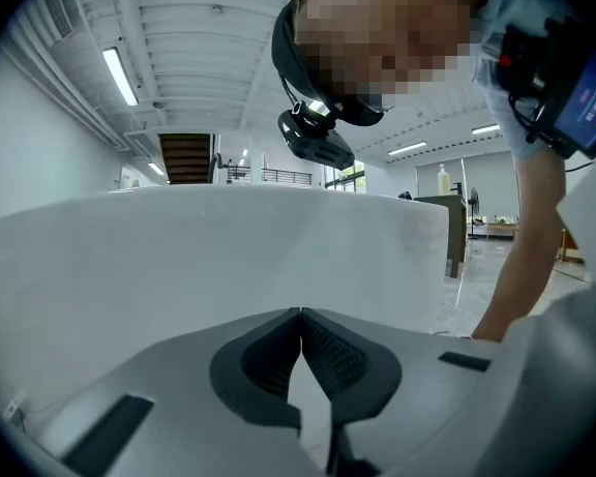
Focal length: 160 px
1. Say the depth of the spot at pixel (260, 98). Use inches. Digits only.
89.5
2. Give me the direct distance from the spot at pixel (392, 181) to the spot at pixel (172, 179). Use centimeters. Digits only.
738.9
